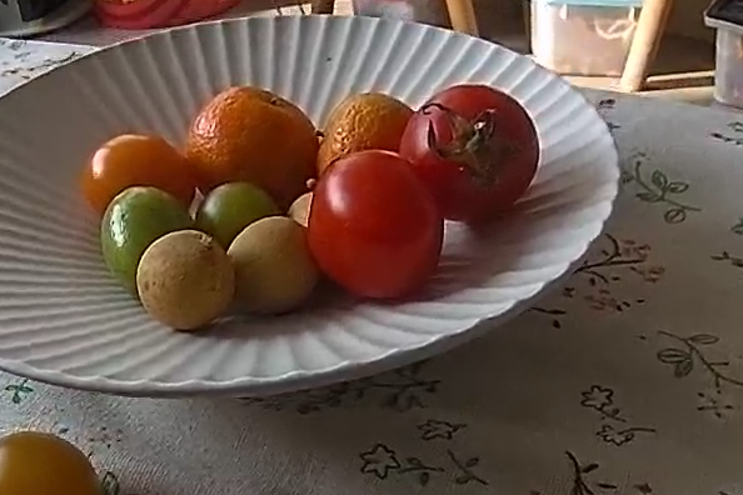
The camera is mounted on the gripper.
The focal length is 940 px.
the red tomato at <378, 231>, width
1.3 inches
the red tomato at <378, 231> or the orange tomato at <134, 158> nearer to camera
the red tomato
